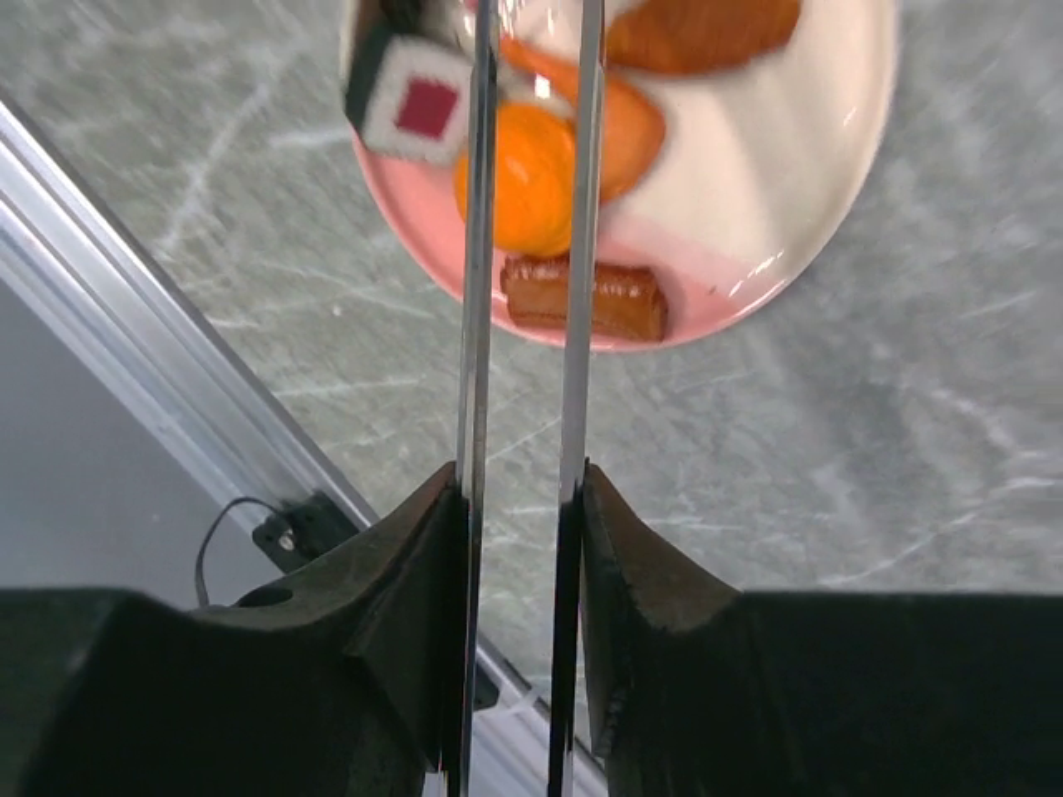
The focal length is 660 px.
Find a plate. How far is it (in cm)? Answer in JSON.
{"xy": [761, 166], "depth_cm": 25.4}
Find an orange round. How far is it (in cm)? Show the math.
Position in the image: (537, 140)
Edge pixels: (531, 254), (537, 106)
Apparent size = √((537 − 531)² + (254 − 106)²) = 148 px
Actual size ≈ 5.5 cm
Depth = focal length × actual size / apparent size = 660 × 5.5 / 148 = 24.5 cm
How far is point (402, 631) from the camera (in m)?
0.08
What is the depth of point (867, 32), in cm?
22.4
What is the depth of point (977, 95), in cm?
23.5
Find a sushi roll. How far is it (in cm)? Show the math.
Position in the image: (407, 83)
Edge pixels: (398, 157), (420, 35)
Apparent size = √((420 − 398)² + (157 − 35)²) = 124 px
Actual size ≈ 4.2 cm
Depth = focal length × actual size / apparent size = 660 × 4.2 / 124 = 22.4 cm
